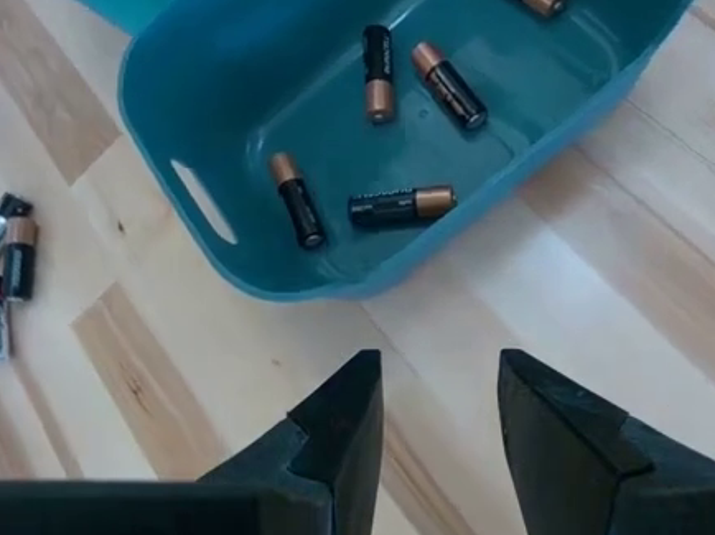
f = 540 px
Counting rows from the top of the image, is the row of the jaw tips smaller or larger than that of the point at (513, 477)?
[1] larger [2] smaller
[2]
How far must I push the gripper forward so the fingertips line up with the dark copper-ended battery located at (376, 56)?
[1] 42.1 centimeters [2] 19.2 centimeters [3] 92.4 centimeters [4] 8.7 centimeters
[2]
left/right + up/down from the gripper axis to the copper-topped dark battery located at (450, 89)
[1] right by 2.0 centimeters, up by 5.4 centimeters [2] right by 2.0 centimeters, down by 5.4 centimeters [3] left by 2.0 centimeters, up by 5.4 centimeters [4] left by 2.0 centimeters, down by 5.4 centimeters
[1]
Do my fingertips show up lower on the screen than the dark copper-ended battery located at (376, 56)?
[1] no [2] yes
[2]
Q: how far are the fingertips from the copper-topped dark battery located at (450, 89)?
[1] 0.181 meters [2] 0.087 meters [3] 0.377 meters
[1]
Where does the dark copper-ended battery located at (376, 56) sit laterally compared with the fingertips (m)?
left by 0.015 meters
